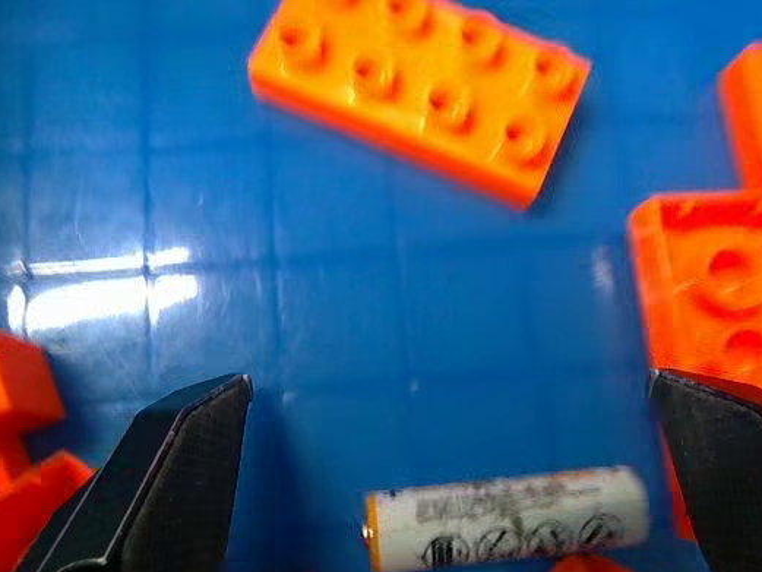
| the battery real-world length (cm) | 5.0 |
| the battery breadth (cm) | 1.4 |
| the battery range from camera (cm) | 10.0 |
